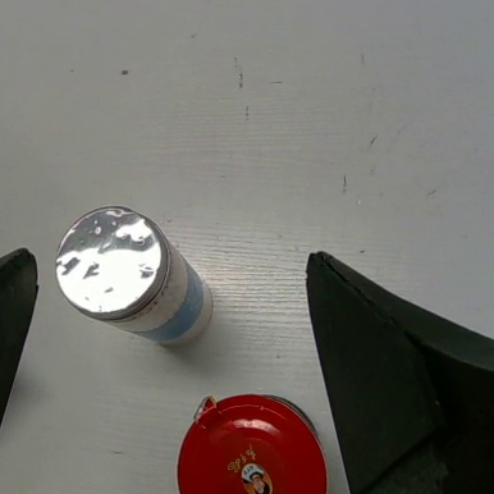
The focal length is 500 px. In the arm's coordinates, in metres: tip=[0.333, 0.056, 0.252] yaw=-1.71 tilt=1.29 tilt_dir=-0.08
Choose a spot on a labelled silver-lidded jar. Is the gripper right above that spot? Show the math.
Labelled silver-lidded jar: pixel (122, 274)
Spot straight below the gripper: (253, 353)
Gap right in the picture ≈ -0.049 m
Gap up in the picture ≈ 0.022 m
Picture right, in the arm's axes = (cos(yaw), sin(yaw)) = (cos(-1.71), sin(-1.71)) = (-0.139, -0.990)
Picture up, in the arm's axes = (-sin(yaw), cos(yaw)) = (0.990, -0.139)
Move = gap right × picture right + gap up × picture up = -0.049 × (-0.139, -0.990) + 0.022 × (0.990, -0.139) = (0.029, 0.045) m
Target = tip + move = (0.333, 0.056) + (0.029, 0.045) = (0.362, 0.101) m
Distance to move = √(0.029² + 0.045²) = 0.054 m
Lined up (within 0.02 m)? 0.054 ≥ 0.02, so no
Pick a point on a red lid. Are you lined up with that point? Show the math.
Red lid: pixel (250, 451)
Spot straight below the gripper: (253, 353)
Gap right in the picture ≈ 0.010 m
Gap up in the picture ≈ -0.057 m
Picture right, in the arm's axes = (cos(yaw), sin(yaw)) = (cos(-1.71), sin(-1.71)) = (-0.139, -0.990)
Picture up, in the arm's axes = (-sin(yaw), cos(yaw)) = (0.990, -0.139)
Move = gap right × picture right + gap up × picture up = 0.010 × (-0.139, -0.990) + (-0.057) × (0.990, -0.139) = (-0.058, -0.002) m
Target = tip + move = (0.333, 0.056) + (-0.058, -0.002) = (0.275, 0.054) m
Distance to move = √((-0.058)² + (-0.002)²) = 0.058 m
Lined up (within 0.02 m)? 0.058 ≥ 0.02, so no
